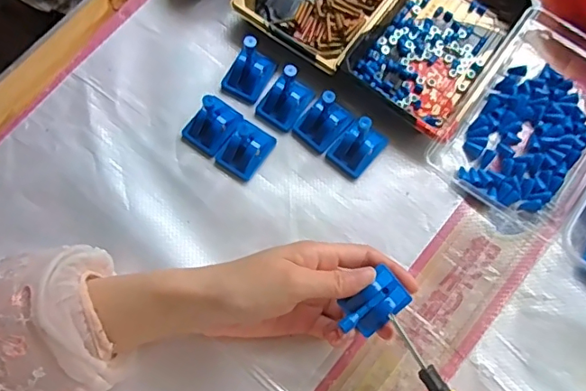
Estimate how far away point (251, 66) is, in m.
0.408
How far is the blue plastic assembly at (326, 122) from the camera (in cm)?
41.5
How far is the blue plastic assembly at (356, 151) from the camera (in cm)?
41.4
